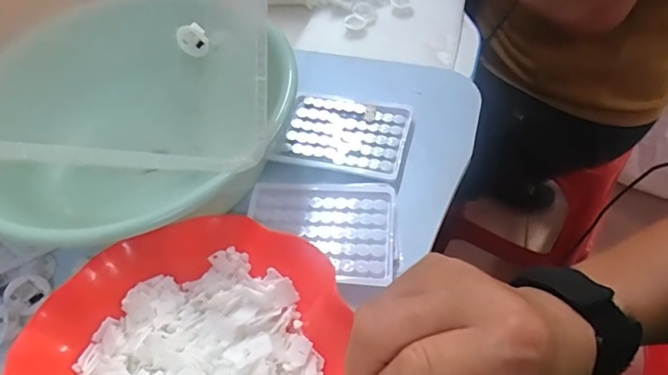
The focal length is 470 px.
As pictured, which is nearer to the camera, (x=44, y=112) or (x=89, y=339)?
(x=89, y=339)

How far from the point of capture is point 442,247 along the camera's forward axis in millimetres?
1121

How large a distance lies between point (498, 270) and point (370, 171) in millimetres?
770

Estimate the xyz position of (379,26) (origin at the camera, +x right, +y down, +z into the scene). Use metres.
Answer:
(0.064, -0.226, 0.665)

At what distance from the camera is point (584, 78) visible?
2.123 ft

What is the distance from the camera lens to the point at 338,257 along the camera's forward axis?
39.5cm

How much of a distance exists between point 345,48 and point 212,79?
25.7cm

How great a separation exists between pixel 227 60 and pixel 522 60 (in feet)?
1.415

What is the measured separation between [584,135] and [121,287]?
26.38 inches

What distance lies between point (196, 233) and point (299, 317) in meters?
0.101

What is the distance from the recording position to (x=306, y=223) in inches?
16.28

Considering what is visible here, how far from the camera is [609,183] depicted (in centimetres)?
83.8

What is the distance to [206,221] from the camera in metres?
0.362

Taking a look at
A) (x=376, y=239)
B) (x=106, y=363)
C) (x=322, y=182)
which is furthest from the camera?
(x=322, y=182)

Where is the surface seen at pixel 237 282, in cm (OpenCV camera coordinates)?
(-7.4, 7.3, 36.3)

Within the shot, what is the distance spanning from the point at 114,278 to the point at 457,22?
0.548 m

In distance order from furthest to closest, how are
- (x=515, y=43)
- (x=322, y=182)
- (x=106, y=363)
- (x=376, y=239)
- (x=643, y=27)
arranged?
(x=515, y=43)
(x=643, y=27)
(x=322, y=182)
(x=376, y=239)
(x=106, y=363)

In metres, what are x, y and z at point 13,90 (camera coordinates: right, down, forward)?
(-0.289, -0.087, 0.427)

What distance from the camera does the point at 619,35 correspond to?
1.946 feet

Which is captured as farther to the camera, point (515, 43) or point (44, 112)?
point (515, 43)

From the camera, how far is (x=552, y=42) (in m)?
0.619

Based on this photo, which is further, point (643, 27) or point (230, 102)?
point (643, 27)

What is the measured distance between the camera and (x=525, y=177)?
2.693 feet
